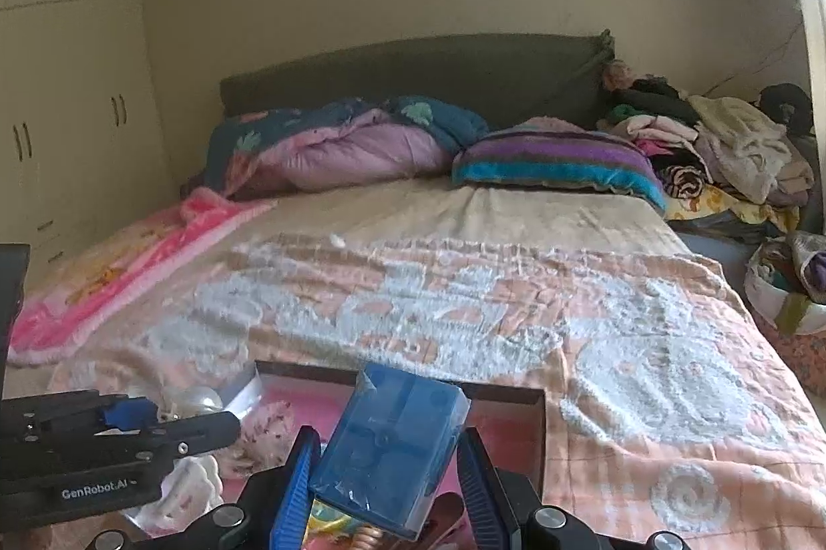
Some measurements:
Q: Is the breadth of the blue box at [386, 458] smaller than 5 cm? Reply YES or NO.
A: YES
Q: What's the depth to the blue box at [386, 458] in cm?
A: 11.1
